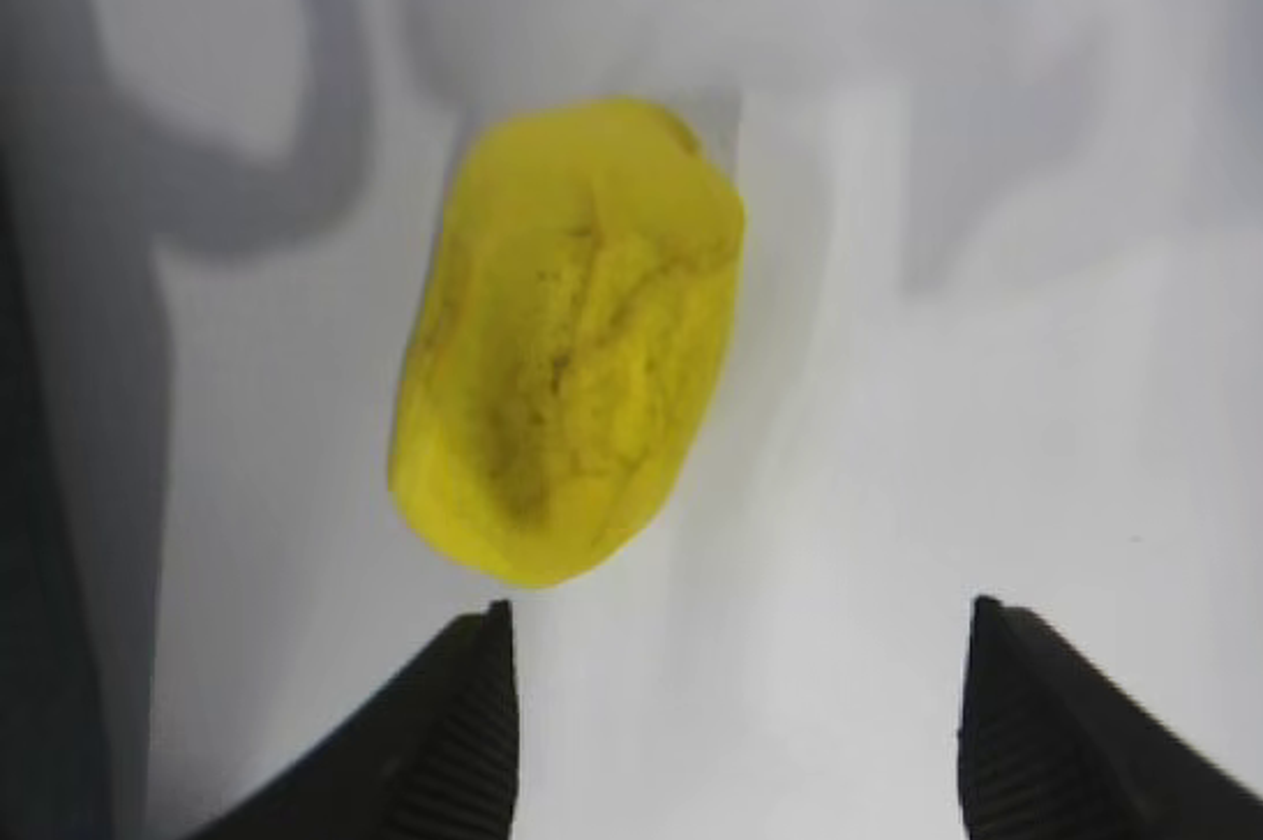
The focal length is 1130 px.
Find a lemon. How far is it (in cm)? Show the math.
Pixel: (571, 368)
Opposite edges: (423, 302), (718, 378)
Apparent size = sqrt((718 - 423)**2 + (378 - 302)**2) = 305 px
True size ~ 3.9 cm
Distance from the camera = focal length * true size / apparent size = 1130 * 3.9 / 305 = 14.4 cm
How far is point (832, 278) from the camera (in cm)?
17.7
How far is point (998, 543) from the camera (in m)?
0.183
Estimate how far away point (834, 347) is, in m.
0.180
